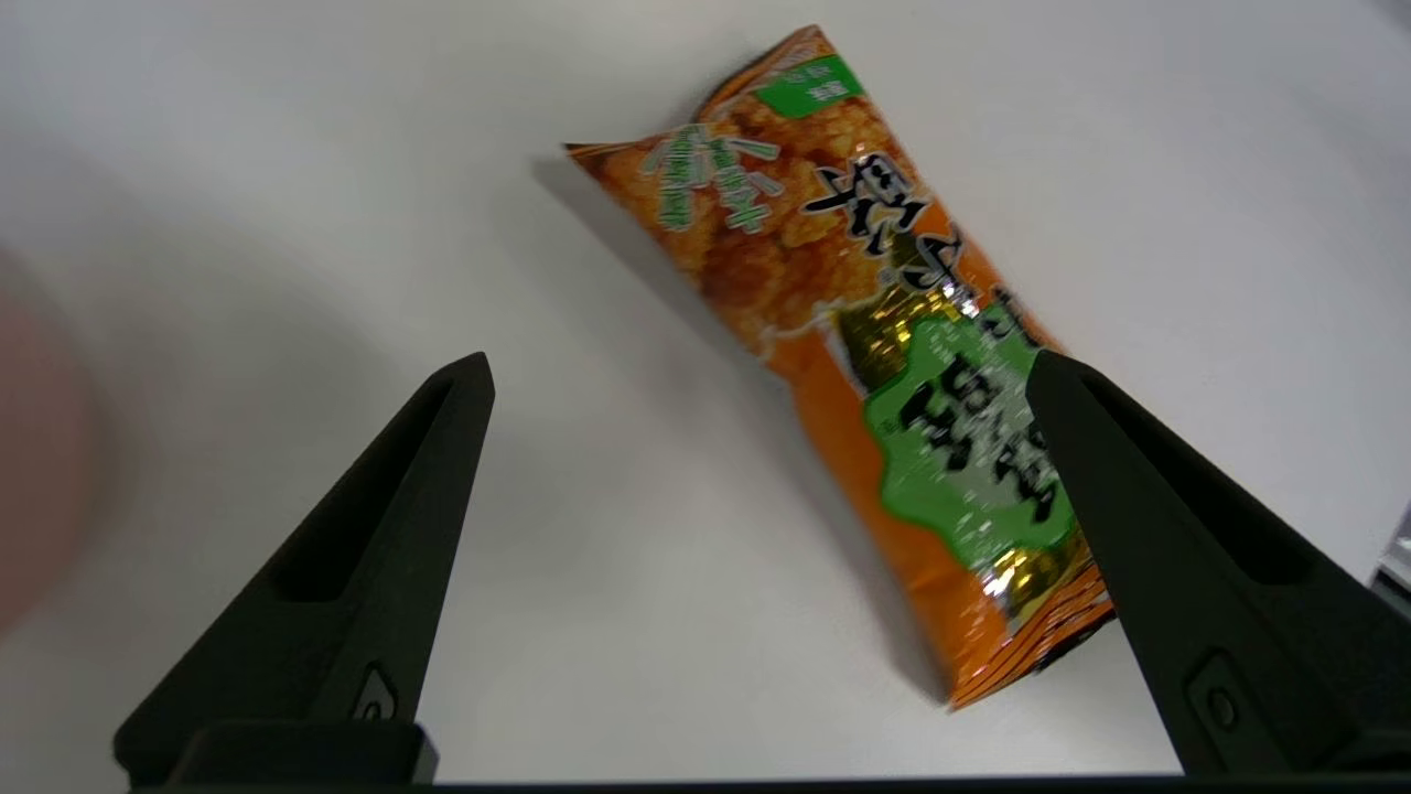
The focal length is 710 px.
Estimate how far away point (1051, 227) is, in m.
0.267
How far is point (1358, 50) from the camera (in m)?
0.301
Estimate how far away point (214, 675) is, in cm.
6.5
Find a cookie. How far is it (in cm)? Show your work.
Pixel: (883, 330)
Endpoints: (704, 99), (1084, 639)
Size in pixels = √((1084 − 704)² + (639 − 99)²) = 660 px
Actual size ≈ 20.0 cm
Distance from the camera = focal length × actual size / size in pixels = 710 × 20.0 / 660 = 21.5 cm
